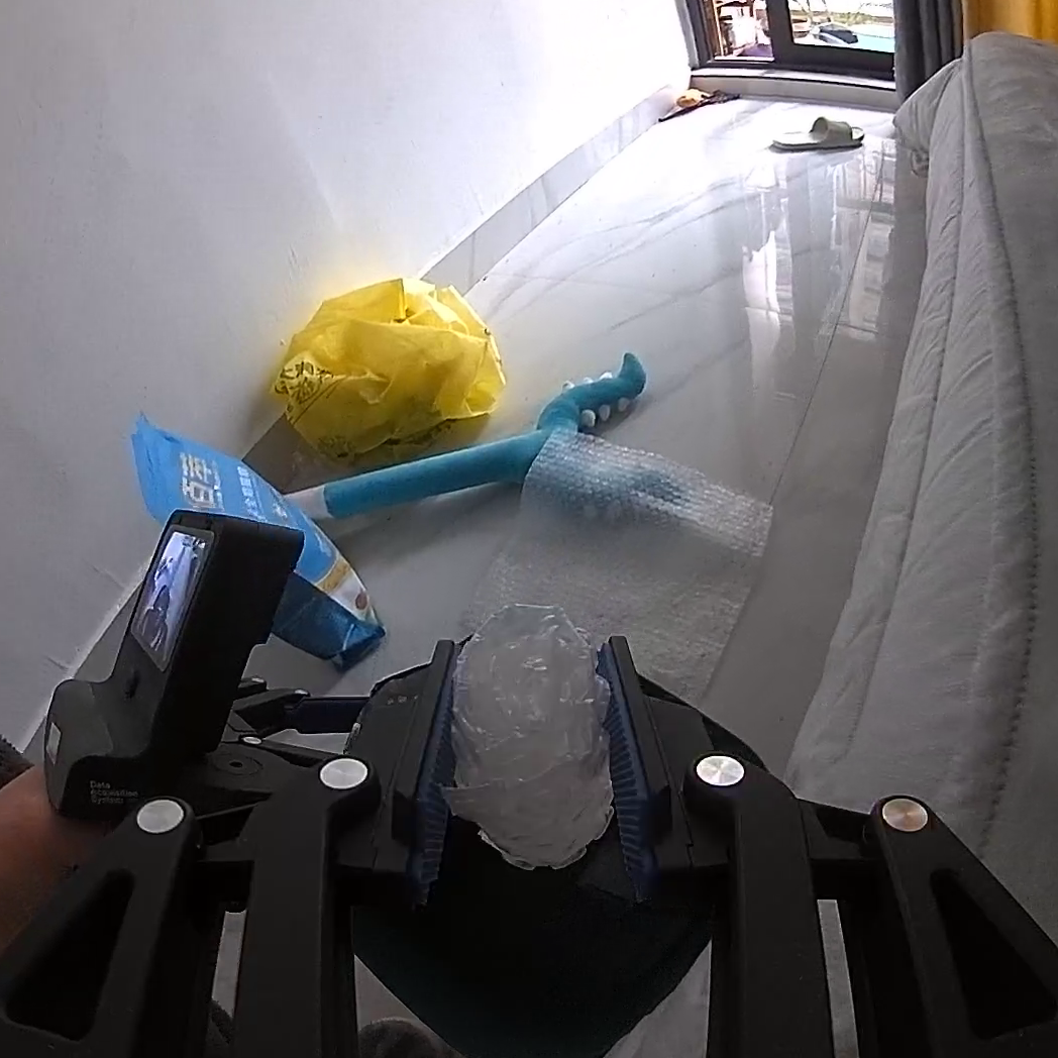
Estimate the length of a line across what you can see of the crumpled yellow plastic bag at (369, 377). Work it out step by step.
Real size: about 32.4 cm
Edge pixels: (283, 406), (494, 336)
Size in pixels = sqrt((494 - 283)^2 + (406 - 336)^2) = 222 px
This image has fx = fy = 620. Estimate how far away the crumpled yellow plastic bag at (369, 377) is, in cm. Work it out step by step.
Depth = focal length * real size / size in pixels = 620 * 32.4 / 222 = 90.5 cm
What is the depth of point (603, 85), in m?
1.357
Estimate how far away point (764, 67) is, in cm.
160.5
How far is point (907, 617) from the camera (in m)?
0.196
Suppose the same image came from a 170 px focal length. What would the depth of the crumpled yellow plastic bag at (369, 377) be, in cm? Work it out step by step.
Depth = focal length * real size / size in pixels = 170 * 32.4 / 222 = 24.8 cm
